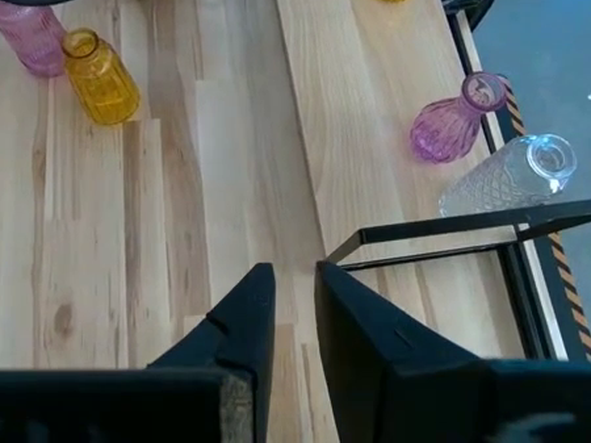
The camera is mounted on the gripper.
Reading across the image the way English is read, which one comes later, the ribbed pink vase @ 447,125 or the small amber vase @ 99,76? The ribbed pink vase.
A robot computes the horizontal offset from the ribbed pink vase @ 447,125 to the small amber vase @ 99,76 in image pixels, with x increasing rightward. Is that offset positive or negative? Negative.
